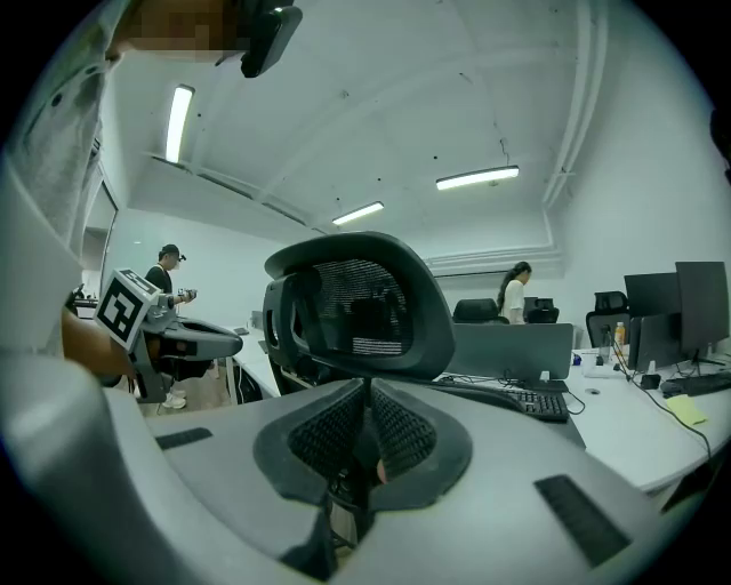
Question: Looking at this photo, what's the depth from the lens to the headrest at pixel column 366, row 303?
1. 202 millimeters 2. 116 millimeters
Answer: 1

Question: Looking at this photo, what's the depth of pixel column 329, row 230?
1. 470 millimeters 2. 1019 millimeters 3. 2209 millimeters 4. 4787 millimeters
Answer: 4

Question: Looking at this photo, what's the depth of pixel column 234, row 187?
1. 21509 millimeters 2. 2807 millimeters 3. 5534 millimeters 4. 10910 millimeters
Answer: 2

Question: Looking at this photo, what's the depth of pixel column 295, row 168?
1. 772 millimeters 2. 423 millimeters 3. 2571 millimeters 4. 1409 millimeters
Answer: 3

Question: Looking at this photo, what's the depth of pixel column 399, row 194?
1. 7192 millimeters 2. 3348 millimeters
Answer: 2

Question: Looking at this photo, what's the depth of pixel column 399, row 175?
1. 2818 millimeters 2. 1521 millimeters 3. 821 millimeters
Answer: 1

